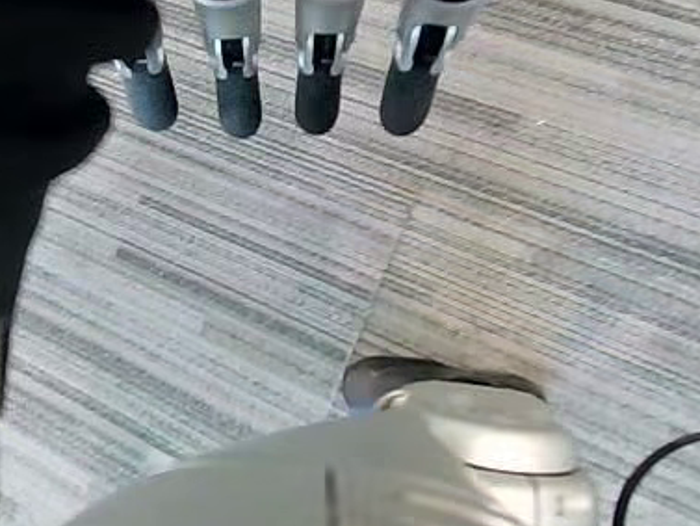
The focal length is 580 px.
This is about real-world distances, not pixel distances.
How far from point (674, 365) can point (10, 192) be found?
1.907ft

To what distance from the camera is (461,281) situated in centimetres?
56.3

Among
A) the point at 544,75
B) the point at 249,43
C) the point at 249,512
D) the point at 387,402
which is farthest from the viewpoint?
the point at 544,75

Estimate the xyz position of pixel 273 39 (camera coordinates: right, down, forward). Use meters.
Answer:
(-0.074, -0.222, 0.566)

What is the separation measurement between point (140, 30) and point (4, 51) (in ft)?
0.060

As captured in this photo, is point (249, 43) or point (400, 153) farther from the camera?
point (400, 153)

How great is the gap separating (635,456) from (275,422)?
1.002 feet

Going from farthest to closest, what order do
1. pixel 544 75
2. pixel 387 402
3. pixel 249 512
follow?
1. pixel 544 75
2. pixel 387 402
3. pixel 249 512

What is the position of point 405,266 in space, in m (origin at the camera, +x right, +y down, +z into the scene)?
(0.049, 0.003, 0.565)

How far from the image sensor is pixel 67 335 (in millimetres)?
570

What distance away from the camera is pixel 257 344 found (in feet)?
1.872

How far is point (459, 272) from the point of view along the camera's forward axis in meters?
0.563

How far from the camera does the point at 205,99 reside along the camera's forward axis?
56.6cm

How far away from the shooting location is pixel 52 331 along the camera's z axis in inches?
22.44

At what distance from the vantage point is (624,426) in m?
0.562

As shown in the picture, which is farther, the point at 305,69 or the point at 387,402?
the point at 387,402

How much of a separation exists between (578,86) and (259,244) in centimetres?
31.5

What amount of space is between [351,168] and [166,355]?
26.1cm

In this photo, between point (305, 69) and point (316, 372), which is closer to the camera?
point (305, 69)

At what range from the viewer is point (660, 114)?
550 millimetres

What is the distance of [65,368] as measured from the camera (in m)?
0.571

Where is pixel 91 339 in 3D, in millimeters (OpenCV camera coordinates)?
(-262, 79, 571)

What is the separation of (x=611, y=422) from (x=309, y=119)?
0.450 meters
